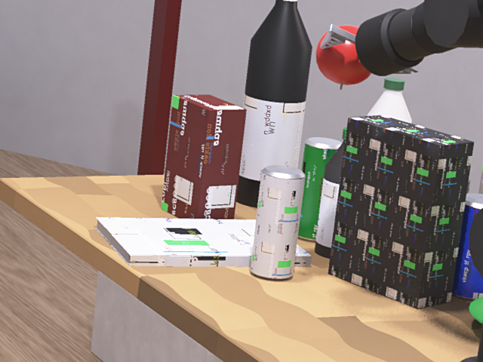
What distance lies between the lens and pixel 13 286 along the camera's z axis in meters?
4.266

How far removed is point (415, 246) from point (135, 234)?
36.4 centimetres

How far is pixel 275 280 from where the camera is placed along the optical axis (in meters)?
1.971

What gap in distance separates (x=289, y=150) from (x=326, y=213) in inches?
9.03

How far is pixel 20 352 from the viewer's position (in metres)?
3.790

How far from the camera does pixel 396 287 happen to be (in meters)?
1.945

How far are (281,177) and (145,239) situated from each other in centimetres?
20.8

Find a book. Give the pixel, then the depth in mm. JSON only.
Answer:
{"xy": [184, 241], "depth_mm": 2043}

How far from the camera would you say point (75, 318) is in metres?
4.068

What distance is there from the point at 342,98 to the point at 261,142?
9.608 ft

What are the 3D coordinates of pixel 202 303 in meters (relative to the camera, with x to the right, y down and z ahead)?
(-0.044, 0.140, 1.854)

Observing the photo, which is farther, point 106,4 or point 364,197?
point 106,4

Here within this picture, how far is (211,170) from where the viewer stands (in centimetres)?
215.8

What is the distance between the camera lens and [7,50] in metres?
5.682

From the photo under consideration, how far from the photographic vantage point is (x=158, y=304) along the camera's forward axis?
1890 mm

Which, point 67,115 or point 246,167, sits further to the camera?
point 67,115

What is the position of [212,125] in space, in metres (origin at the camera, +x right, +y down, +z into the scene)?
(-0.038, -0.073, 2.140)

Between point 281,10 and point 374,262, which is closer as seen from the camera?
point 374,262
